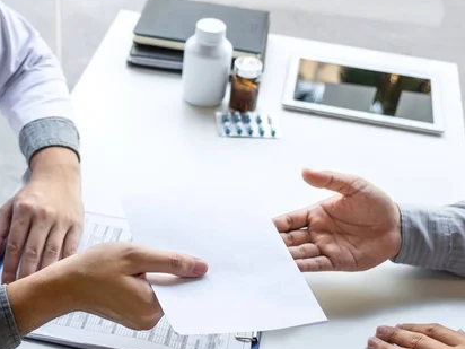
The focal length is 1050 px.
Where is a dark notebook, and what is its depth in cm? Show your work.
Location: (185, 17)
Edges: (140, 19), (269, 29)
Apparent size = sqrt((269 - 140)**2 + (29 - 19)**2) = 129 px
Real size ~ 18.3 cm
Depth = focal length * real size / apparent size = 1050 * 18.3 / 129 = 149.0 cm
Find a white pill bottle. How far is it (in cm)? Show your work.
Location: (207, 63)
Edges: (202, 106), (212, 18)
Apparent size = sqrt((212 - 202)**2 + (106 - 18)**2) = 89 px
Real size ~ 11.6 cm
Depth = focal length * real size / apparent size = 1050 * 11.6 / 89 = 136.9 cm
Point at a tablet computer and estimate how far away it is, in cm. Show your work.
Location: (366, 93)
Edges: (287, 79), (441, 107)
Apparent size = sqrt((441 - 287)**2 + (107 - 79)**2) = 157 px
Real size ~ 21.5 cm
Depth = focal length * real size / apparent size = 1050 * 21.5 / 157 = 143.8 cm
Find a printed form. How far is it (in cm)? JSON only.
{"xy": [150, 340], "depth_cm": 107.5}
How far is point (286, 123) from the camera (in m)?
1.378
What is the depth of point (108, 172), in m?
1.274
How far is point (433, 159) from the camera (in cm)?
133.1
